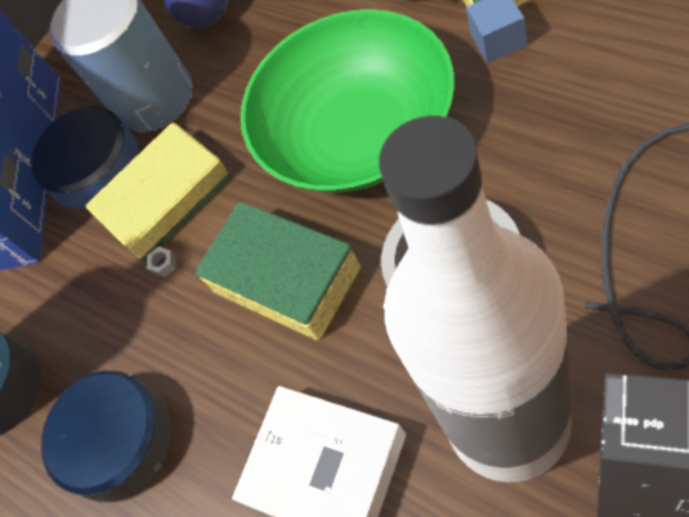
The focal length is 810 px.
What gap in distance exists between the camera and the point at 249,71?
0.693 meters

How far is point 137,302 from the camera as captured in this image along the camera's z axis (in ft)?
2.023

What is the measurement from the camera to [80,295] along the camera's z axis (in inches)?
24.95

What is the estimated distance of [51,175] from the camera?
65.1 centimetres

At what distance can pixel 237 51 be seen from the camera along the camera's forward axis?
0.707m

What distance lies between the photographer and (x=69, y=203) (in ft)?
2.169

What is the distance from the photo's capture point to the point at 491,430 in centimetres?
38.4

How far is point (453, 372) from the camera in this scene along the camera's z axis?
1.064ft

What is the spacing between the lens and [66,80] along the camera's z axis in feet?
2.454
